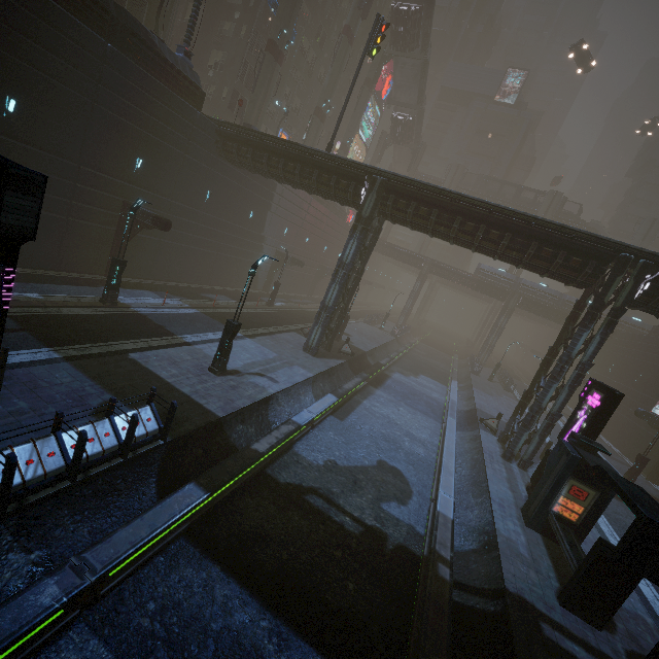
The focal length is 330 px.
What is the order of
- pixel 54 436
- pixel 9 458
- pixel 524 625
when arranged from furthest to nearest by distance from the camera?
pixel 524 625 > pixel 54 436 > pixel 9 458

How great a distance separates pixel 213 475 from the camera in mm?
9500

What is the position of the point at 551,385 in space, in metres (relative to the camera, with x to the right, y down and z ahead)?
(11.65, 2.95, 17.30)

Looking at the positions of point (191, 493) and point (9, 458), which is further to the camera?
point (191, 493)

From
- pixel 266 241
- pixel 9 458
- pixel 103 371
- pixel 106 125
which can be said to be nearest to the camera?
pixel 9 458

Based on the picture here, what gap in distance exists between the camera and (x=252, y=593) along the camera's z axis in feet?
25.0

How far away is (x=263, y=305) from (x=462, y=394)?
21167mm

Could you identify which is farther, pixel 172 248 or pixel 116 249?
pixel 172 248

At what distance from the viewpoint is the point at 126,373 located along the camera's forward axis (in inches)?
469

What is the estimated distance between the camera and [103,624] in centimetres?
608

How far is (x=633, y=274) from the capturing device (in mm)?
15828

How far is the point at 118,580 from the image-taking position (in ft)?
21.9

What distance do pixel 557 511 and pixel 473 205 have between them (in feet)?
49.0

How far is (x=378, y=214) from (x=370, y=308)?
45.0 meters

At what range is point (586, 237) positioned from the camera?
52.5 feet

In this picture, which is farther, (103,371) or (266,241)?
(266,241)

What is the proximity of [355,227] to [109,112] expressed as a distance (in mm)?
14554

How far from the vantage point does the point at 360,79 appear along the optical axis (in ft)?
195

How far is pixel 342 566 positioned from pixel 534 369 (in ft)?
249

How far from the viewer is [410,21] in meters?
40.0

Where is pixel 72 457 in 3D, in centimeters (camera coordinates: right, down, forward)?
(-553, 276, 709)

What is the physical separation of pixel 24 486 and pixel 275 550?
19.3 ft

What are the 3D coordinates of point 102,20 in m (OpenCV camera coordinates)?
(-11.08, -15.10, 16.08)
